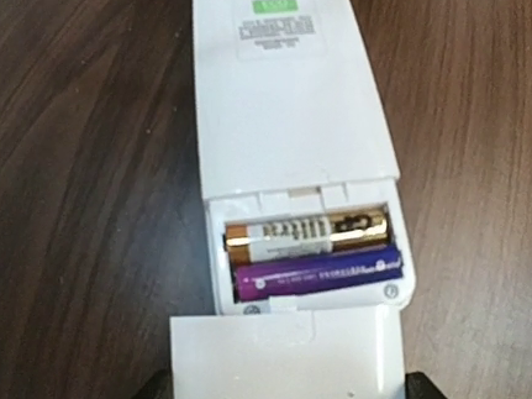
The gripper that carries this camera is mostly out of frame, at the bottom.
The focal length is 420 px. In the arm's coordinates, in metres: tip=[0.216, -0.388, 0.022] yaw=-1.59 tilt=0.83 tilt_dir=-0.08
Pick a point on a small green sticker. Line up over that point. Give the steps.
Small green sticker: at (270, 5)
Spot straight below the gripper: (290, 395)
Offset right in the image ≈ -0.006 m
Offset up in the image ≈ 0.117 m
Image right, in the arm's axes = (cos(yaw), sin(yaw)) = (cos(-1.59), sin(-1.59)) = (-0.019, -1.000)
Image up, in the arm's axes = (-sin(yaw), cos(yaw)) = (1.000, -0.019)
Move = offset right × image right + offset up × image up = -0.006 × (-0.019, -1.000) + 0.117 × (1.000, -0.019) = (0.117, 0.004) m
New position = tip + move = (0.216, -0.388) + (0.117, 0.004) = (0.333, -0.384) m
Distance to move = √(0.117² + 0.004²) = 0.117 m
Lined up before moving (within 0.02 m)? 0.117 ≥ 0.02, so no
